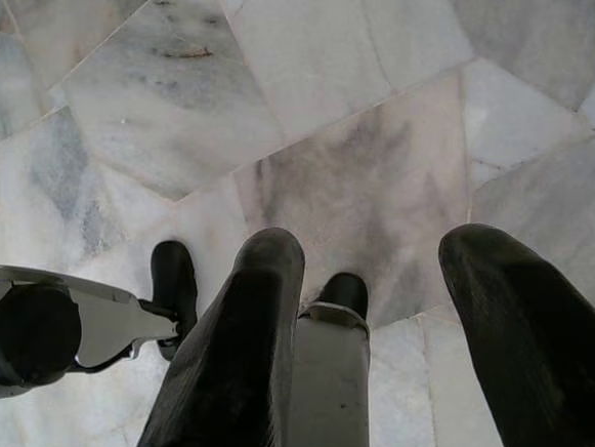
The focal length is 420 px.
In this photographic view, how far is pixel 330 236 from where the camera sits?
62.8 centimetres

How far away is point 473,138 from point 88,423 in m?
0.777

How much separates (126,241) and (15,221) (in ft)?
0.719

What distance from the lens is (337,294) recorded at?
588 millimetres

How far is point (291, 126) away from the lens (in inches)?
25.12

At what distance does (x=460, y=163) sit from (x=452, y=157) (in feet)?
0.048

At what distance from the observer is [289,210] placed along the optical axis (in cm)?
63.9

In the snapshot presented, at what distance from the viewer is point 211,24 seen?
0.661m

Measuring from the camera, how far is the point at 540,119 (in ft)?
1.885

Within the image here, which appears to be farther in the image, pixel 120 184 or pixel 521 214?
pixel 120 184

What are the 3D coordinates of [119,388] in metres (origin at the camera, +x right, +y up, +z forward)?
(-0.299, -0.276, 0.693)

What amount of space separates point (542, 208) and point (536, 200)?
0.014 metres

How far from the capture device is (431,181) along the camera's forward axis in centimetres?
60.0

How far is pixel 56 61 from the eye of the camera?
716mm

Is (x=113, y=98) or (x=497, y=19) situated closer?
(x=497, y=19)

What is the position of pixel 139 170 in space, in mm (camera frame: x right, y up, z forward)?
(-260, 87, 685)

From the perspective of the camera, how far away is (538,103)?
22.63 inches

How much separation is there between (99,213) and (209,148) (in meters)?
0.222

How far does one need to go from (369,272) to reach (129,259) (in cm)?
39.3

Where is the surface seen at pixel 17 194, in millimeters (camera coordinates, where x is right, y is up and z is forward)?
(-493, 51, 734)
